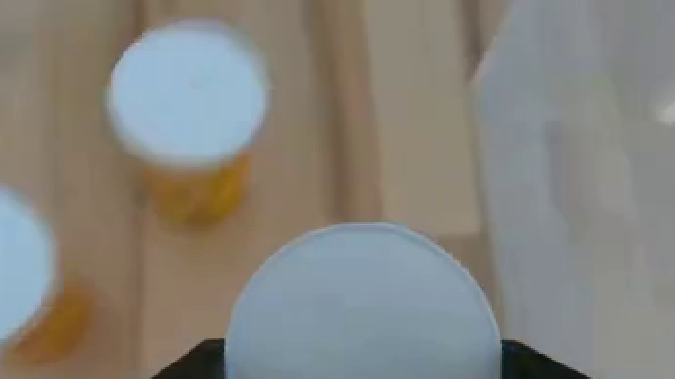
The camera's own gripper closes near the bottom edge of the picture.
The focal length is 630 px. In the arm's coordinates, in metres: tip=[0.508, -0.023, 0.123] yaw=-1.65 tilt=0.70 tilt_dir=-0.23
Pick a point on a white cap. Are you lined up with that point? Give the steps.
White cap: pixel (362, 333)
Where the gripper would land if lowered vertically: (368, 363)
Offset right in the image: about -0.002 m
Offset up in the image: about 0.004 m
Image right, in the arm's axes = (cos(yaw), sin(yaw)) = (cos(-1.65), sin(-1.65)) = (-0.079, -0.997)
Image up, in the arm's axes = (-sin(yaw), cos(yaw)) = (0.997, -0.079)
Move = offset right * image right + offset up * image up = -0.002 * (-0.079, -0.997) + 0.004 * (0.997, -0.079) = (0.004, 0.002) m
New position = tip + move = (0.508, -0.023) + (0.004, 0.002) = (0.512, -0.021) m
Distance to move = sqrt(0.004^2 + 0.002^2) = 0.004 m
Lined up (within 0.02 m)? 0.004 < 0.02, so yes
